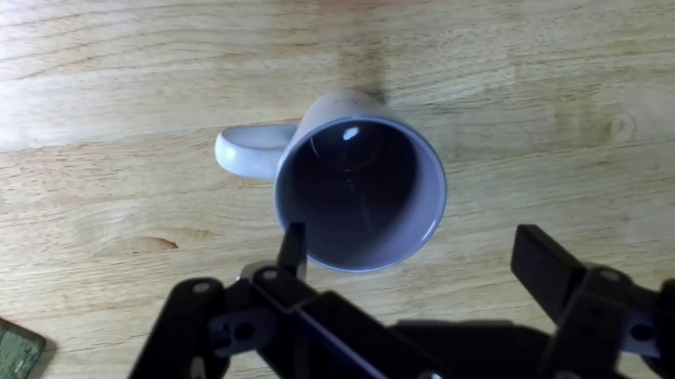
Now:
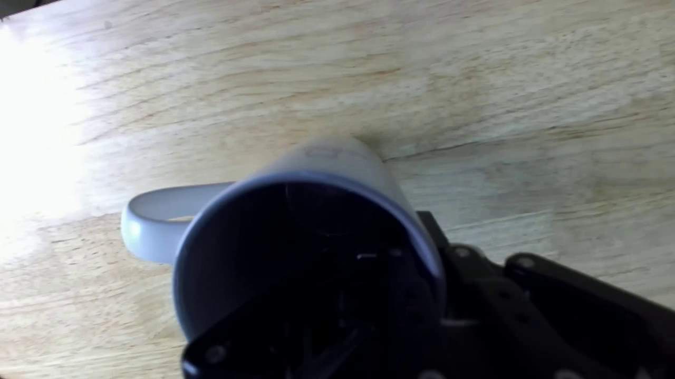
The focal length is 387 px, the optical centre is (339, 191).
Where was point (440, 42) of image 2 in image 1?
[350, 25]
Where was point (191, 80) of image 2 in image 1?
[131, 31]
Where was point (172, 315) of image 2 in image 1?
[112, 237]
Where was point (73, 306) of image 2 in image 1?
[12, 228]
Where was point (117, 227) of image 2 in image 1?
[56, 159]
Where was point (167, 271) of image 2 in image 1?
[108, 200]
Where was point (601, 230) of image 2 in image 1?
[457, 183]
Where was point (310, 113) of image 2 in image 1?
[240, 73]
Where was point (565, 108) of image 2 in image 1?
[439, 90]
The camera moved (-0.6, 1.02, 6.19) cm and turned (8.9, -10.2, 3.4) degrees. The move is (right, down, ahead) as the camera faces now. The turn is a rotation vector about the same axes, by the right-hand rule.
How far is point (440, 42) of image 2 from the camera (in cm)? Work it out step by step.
Same point in image 1: (350, 25)
Lens distortion: small
With the camera's turn undone = (350, 25) rotated by (-8.9, 10.2, -3.4) degrees = (410, 88)
Parallax in y = 88 - 42 = 46 px
Pixels from centre = 88 - 191 = -103 px
Depth = (focal length * move down - pixels from centre * move ahead) / parallax = (387 * 1.02 - (-103) * 6.19) / 46 = (394.74 - (-637.57)) / 46 = 1032.31 / 46 = 22.4 cm
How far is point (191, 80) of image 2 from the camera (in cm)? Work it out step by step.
Same point in image 1: (131, 31)
Lens distortion: small
With the camera's turn undone = (131, 31) rotated by (-8.9, 10.2, -3.4) degrees = (214, 116)
Parallax in y = 116 - 80 = 36 px
Pixels from centre = 116 - 191 = -75 px
Depth = (focal length * move down - pixels from centre * move ahead) / parallax = (387 * 1.02 - (-75) * 6.19) / 36 = (394.74 - (-464.25)) / 36 = 858.99 / 36 = 23.9 cm
